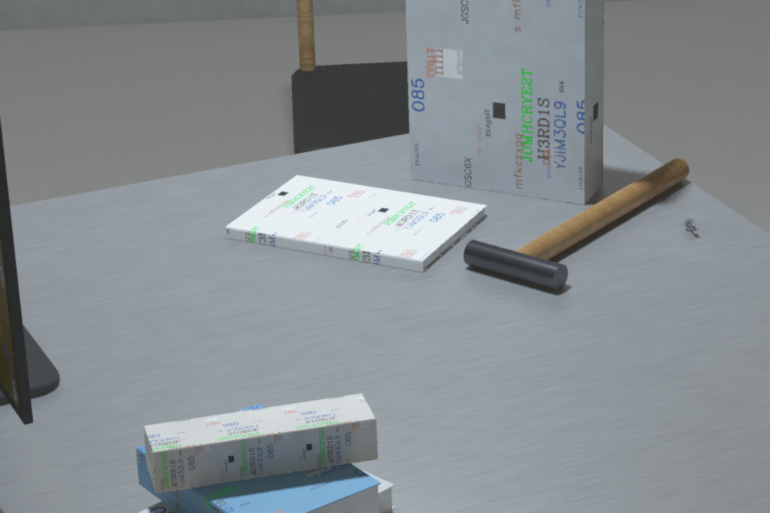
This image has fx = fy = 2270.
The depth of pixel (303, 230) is 2.38 m.
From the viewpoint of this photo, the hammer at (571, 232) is 2.33 m away.
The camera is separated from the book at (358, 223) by 2.39 m.
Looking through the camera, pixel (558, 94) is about 2.41 m away.
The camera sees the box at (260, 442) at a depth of 1.80 m.
